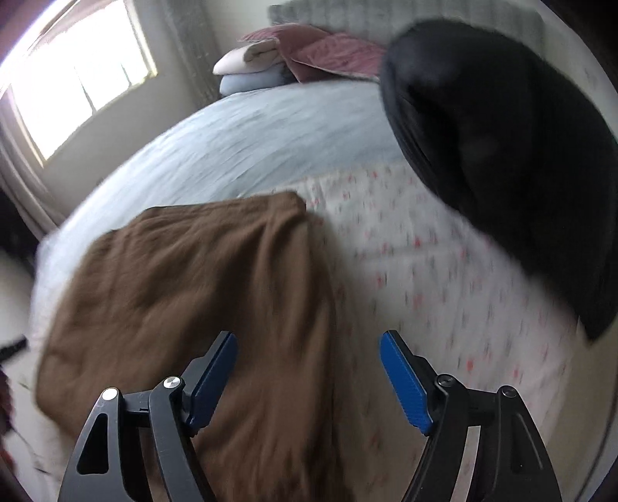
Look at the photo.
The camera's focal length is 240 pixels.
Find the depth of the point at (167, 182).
Approx. 538mm
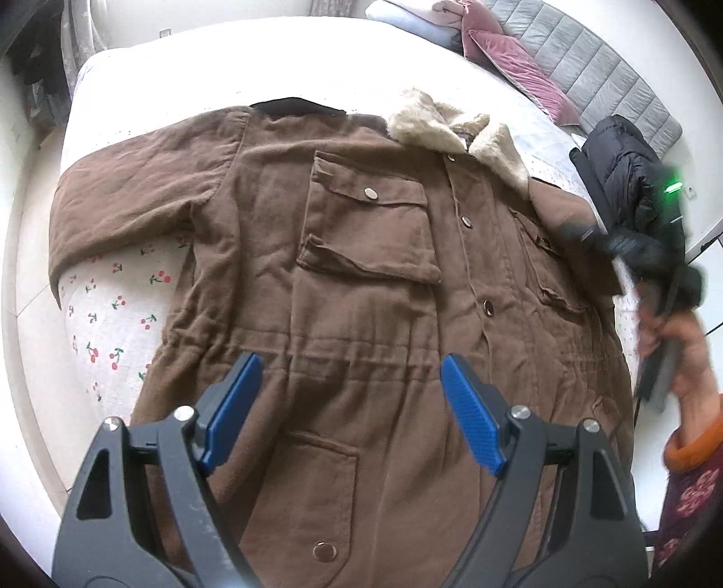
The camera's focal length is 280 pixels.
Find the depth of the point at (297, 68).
Approx. 425mm
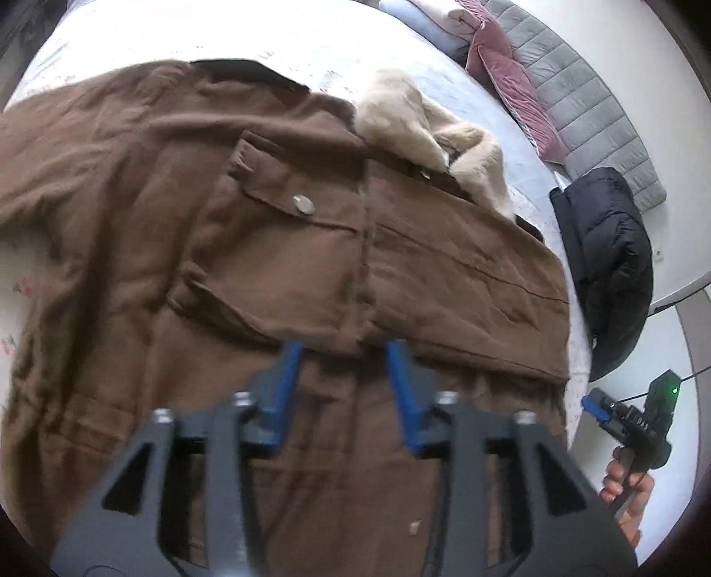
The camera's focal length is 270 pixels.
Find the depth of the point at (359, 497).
Approx. 117mm
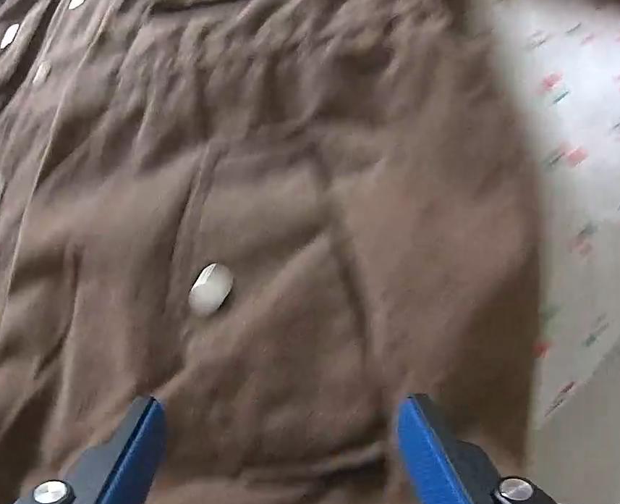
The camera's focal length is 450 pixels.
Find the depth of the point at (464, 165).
Approx. 153mm
